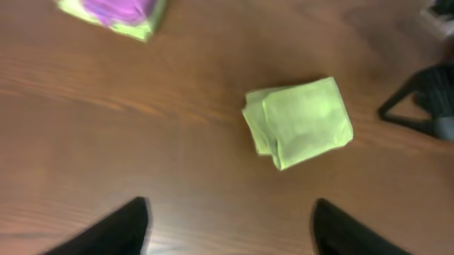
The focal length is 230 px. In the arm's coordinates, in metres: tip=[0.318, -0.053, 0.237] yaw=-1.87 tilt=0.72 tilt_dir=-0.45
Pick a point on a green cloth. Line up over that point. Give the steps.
Green cloth: at (295, 114)
Where the gripper would land: (204, 193)
Gap right in the image ≈ 0.132 m
Gap up in the image ≈ 0.117 m
Image right, in the arm's axes = (cos(yaw), sin(yaw)) = (cos(-1.87), sin(-1.87)) = (-0.295, -0.956)
Image up, in the arm's axes = (-sin(yaw), cos(yaw)) = (0.956, -0.295)
Move = gap right * image right + gap up * image up = 0.132 * (-0.295, -0.956) + 0.117 * (0.956, -0.295) = (0.073, -0.161) m
New position = tip + move = (0.318, -0.053) + (0.073, -0.161) = (0.391, -0.214) m
Length of the move = sqrt(0.073^2 + (-0.161)^2) = 0.177 m
Lined up to begin with (within 0.02 m)? 0.177 >= 0.02, so no
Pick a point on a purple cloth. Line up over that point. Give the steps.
Purple cloth: at (128, 11)
Where the gripper would land: (204, 193)
Gap right in the image ≈ -0.117 m
Gap up in the image ≈ 0.247 m
Image right, in the arm's axes = (cos(yaw), sin(yaw)) = (cos(-1.87), sin(-1.87)) = (-0.295, -0.956)
Image up, in the arm's axes = (-sin(yaw), cos(yaw)) = (0.956, -0.295)
Move = gap right * image right + gap up * image up = -0.117 * (-0.295, -0.956) + 0.247 * (0.956, -0.295) = (0.271, 0.039) m
New position = tip + move = (0.318, -0.053) + (0.271, 0.039) = (0.589, -0.014) m
Length of the move = sqrt(0.271^2 + 0.039^2) = 0.274 m
Lined up to begin with (within 0.02 m)? 0.274 >= 0.02, so no
